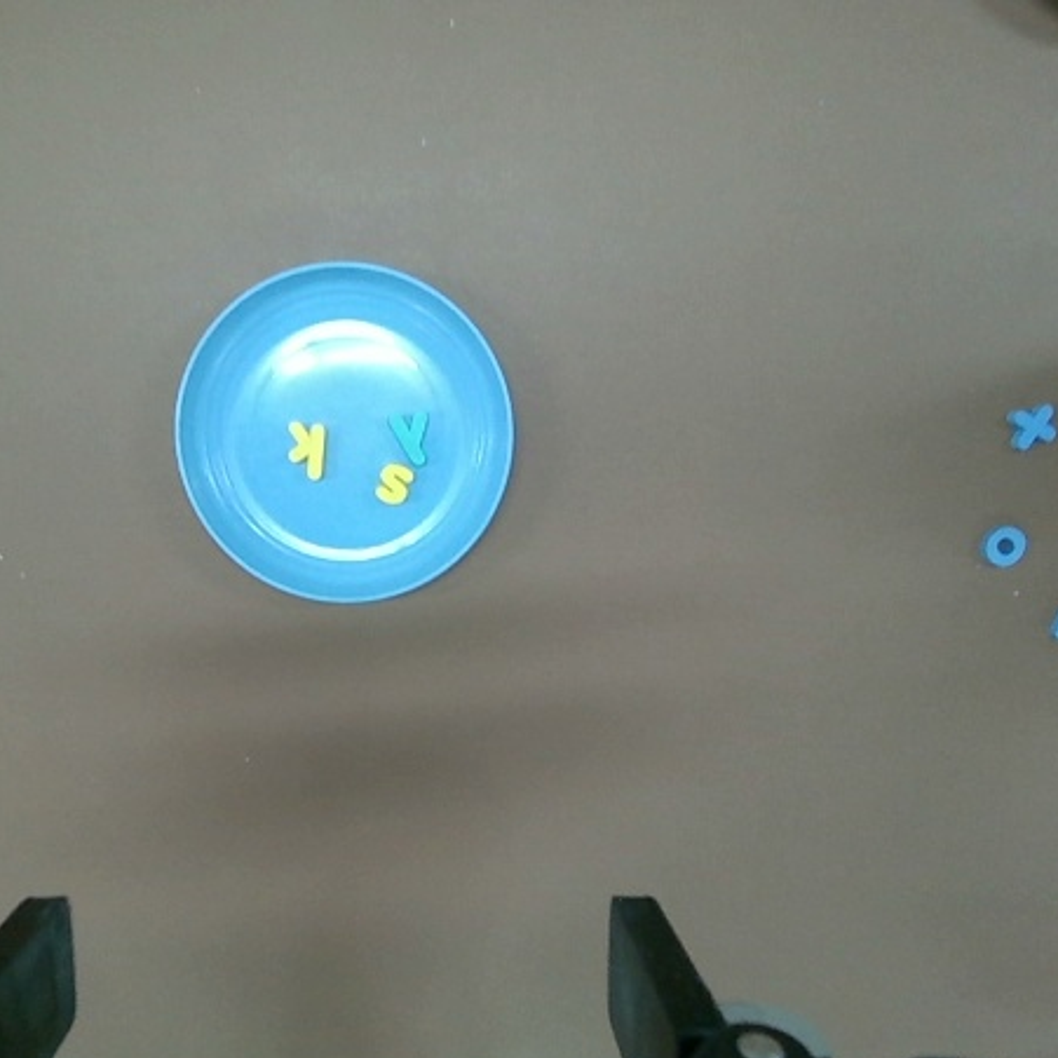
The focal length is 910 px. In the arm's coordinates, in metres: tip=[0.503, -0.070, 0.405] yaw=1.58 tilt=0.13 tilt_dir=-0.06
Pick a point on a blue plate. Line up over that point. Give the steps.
Blue plate: pixel (343, 416)
Where the gripper would land: (390, 532)
Offset right in the image ≈ -0.027 m
Offset up in the image ≈ 0.071 m
Image right, in the arm's axes = (cos(yaw), sin(yaw)) = (cos(1.58), sin(1.58)) = (-0.009, 1.000)
Image up, in the arm's axes = (-sin(yaw), cos(yaw)) = (-1.000, -0.009)
Move = offset right * image right + offset up * image up = -0.027 * (-0.009, 1.000) + 0.071 * (-1.000, -0.009) = (-0.071, -0.028) m
Target = tip + move = (0.503, -0.070) + (-0.071, -0.028) = (0.432, -0.098) m
Length of the move = sqrt((-0.071)^2 + (-0.028)^2) = 0.076 m
Lined up before the move (within 0.02 m)? 0.076 >= 0.02, so no
